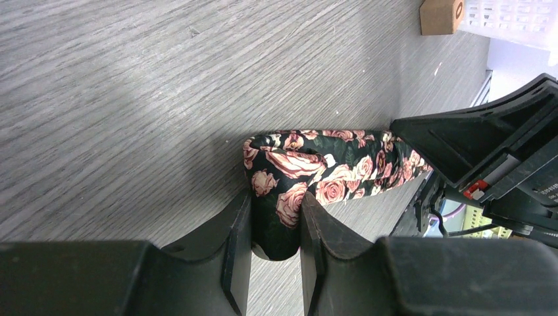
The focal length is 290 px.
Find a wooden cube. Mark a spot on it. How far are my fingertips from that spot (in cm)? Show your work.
Where the fingertips would meet: pixel (272, 193), depth ≈ 14.9 cm
Wooden cube: pixel (442, 12), depth ≈ 26.2 cm
Ahead = object depth − fingertip depth = 26.2 − 14.9 = 11.3 cm
Right of the fingertips ≈ 15.5 cm
Down from the fingertips ≈ -15.4 cm
Straight-line distance = √(ahead² + right² + down²) = √(11.3² + 15.5² + (-15.4)²) = 24.6 cm
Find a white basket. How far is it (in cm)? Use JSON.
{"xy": [518, 21], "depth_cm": 26.2}
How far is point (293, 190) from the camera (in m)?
0.127
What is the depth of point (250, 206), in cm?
12.3
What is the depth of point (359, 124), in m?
0.240
